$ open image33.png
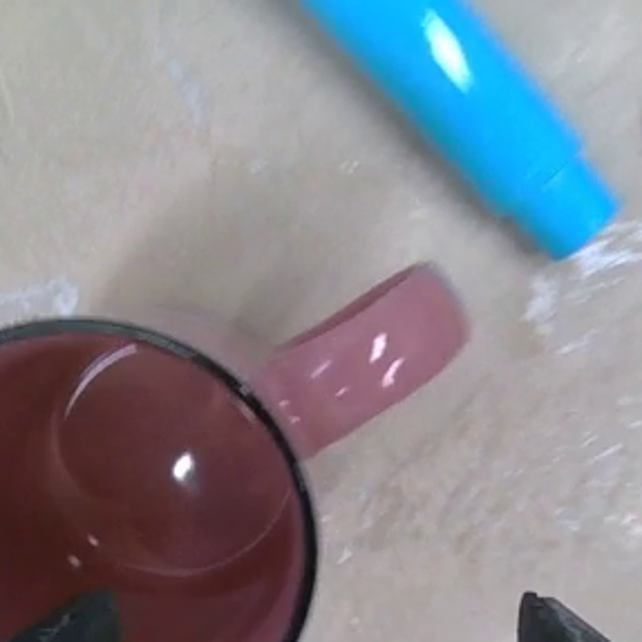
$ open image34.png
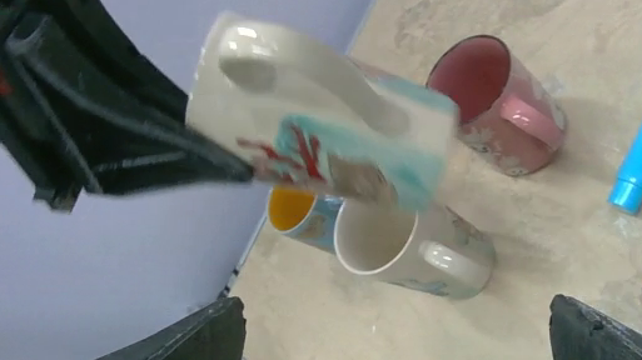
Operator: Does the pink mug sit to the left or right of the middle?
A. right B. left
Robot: A
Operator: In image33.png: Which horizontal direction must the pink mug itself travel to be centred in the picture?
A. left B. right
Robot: B
